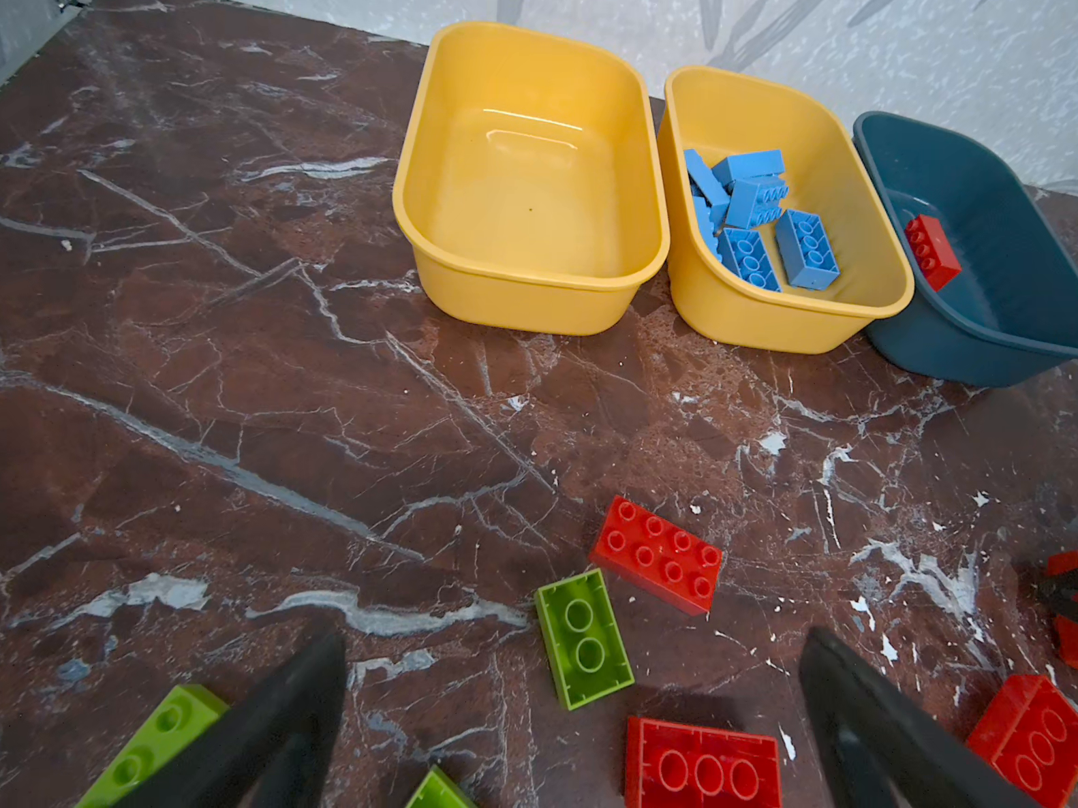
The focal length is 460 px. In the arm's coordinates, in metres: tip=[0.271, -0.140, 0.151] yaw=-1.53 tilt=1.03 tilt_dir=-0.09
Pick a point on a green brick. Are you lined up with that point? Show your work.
Green brick: at (576, 616)
Going straight down, the gripper lands at: (499, 684)
Gap right in the picture ≈ 0.032 m
Gap up in the picture ≈ 0.027 m
Picture right, in the arm's axes = (cos(yaw), sin(yaw)) = (cos(-1.53), sin(-1.53)) = (0.041, -0.999)
Picture up, in the arm's axes = (-sin(yaw), cos(yaw)) = (0.999, 0.041)
Move = gap right · picture right + gap up · picture up = 0.032 · (0.041, -0.999) + 0.027 · (0.999, 0.041) = (0.028, -0.031) m
Goal = tip + move = (0.271, -0.140) + (0.028, -0.031) = (0.299, -0.171) m
Distance to move = √(0.028² + (-0.031)²) = 0.042 m
Lined up (within 0.02 m)? 0.042 ≥ 0.02, so no
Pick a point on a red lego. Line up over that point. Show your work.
Red lego: at (644, 548)
Going straight down, the gripper lands at: (499, 684)
Gap right in the picture ≈ 0.066 m
Gap up in the picture ≈ 0.056 m
Picture right, in the arm's axes = (cos(yaw), sin(yaw)) = (cos(-1.53), sin(-1.53)) = (0.041, -0.999)
Picture up, in the arm's axes = (-sin(yaw), cos(yaw)) = (0.999, 0.041)
Move = gap right · picture right + gap up · picture up = 0.066 · (0.041, -0.999) + 0.056 · (0.999, 0.041) = (0.059, -0.064) m
Goal = tip + move = (0.271, -0.140) + (0.059, -0.064) = (0.330, -0.204) m
Distance to move = √(0.059² + (-0.064)²) = 0.087 m
Lined up already (within 0.02 m)? 0.087 ≥ 0.02, so no
